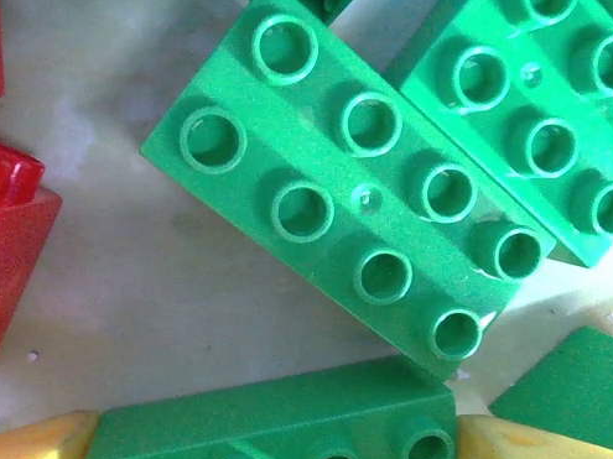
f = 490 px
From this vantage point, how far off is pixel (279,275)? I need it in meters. 0.09 meters.
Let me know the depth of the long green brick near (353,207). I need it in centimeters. 8 centimeters.
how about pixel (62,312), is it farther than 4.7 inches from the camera No.
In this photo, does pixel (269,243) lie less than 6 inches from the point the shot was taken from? Yes.
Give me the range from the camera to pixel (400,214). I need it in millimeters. 77 millimeters.
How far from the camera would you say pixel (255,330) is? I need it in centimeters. 10 centimeters.
